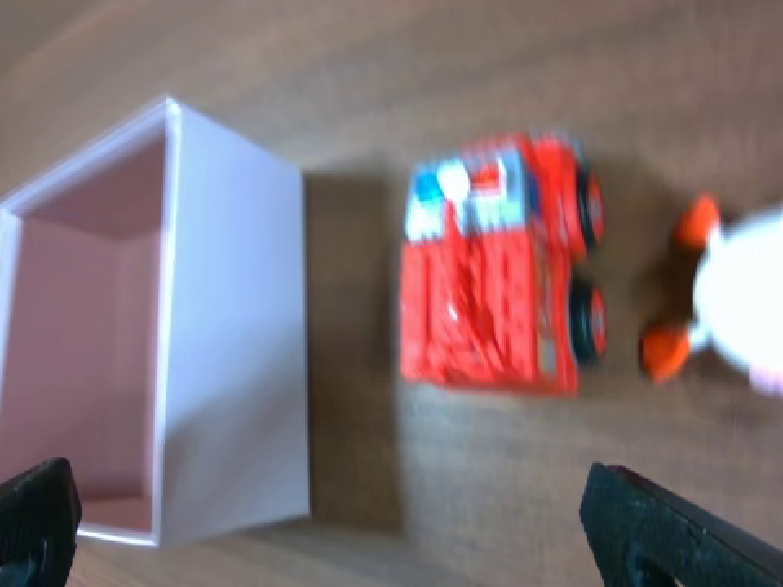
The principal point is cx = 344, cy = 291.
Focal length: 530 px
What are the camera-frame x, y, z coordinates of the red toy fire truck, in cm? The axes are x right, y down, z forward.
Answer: [4.7, 0.8, 15.8]
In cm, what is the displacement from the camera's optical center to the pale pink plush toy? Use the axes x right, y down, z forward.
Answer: [11.8, -0.2, 14.1]
